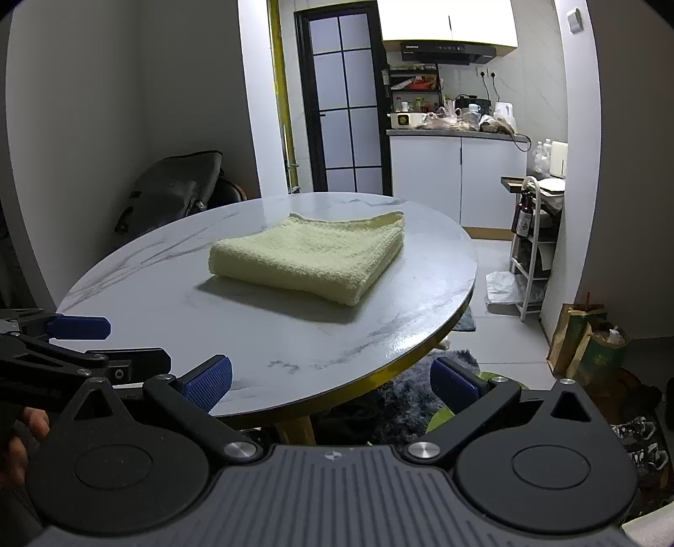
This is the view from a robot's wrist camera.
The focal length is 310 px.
How far is the point at (242,46) from where the picture was taken?
30.2 inches
How far is the point at (179,533) from where the picture was taken?
1.2 inches
How far is the point at (216,210) from where the picture was taken?
24.0 inches
How far is the point at (339,242) from where the picture was taken?
13.3 inches
How far is the point at (559,207) from where the picture was taken?
39.0 inches
How far is the point at (125,246) from where the picture was taken?
19.2 inches
